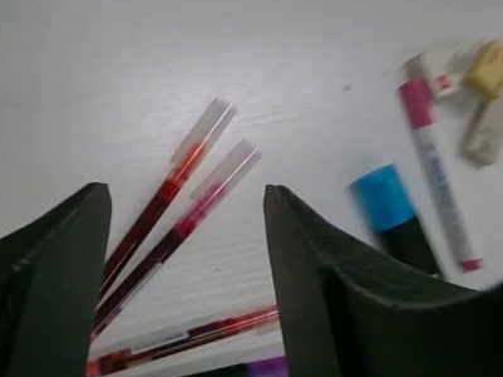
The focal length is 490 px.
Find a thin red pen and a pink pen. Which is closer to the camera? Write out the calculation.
Thin red pen: pixel (158, 347), depth ≈ 25.3 cm
Pink pen: pixel (415, 92), depth ≈ 30.9 cm
Compare the depths: 25.3 < 30.9
Closer: thin red pen
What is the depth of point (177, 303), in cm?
26.1
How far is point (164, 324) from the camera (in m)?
0.257
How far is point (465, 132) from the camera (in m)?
0.321
